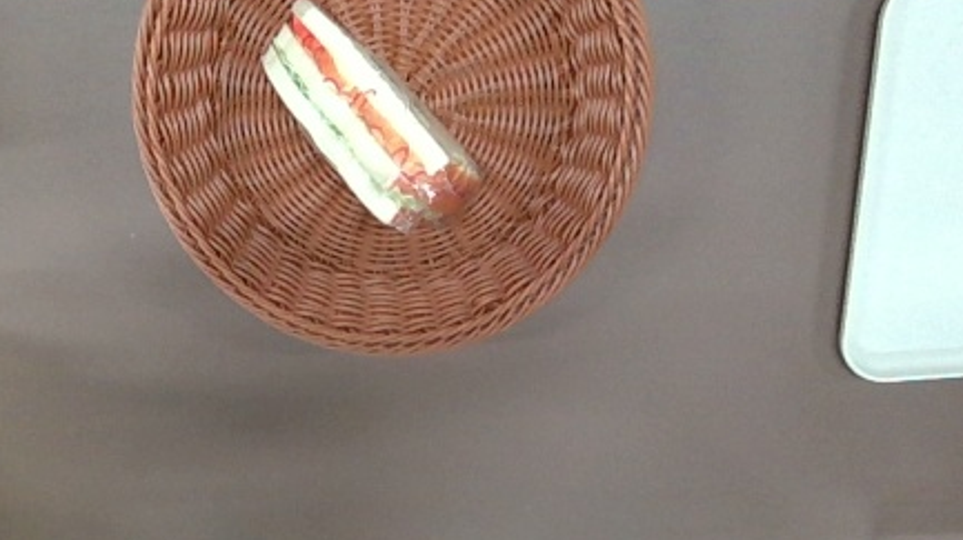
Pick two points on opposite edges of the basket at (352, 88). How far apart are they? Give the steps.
Real size ≈ 28.8 cm
Endpoints: (134, 88), (650, 88)
Size in pixels = 650 − 134 = 516 px
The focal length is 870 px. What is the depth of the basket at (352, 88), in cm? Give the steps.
Distance = focal length × real size / size in pixels = 870 × 28.8 / 516 = 48.6 cm
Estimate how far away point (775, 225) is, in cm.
56.0
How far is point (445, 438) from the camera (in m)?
0.624
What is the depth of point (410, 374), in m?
0.605
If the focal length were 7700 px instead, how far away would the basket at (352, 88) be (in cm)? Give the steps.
Distance = focal length × real size / size in pixels = 7700 × 28.8 / 516 = 429.8 cm
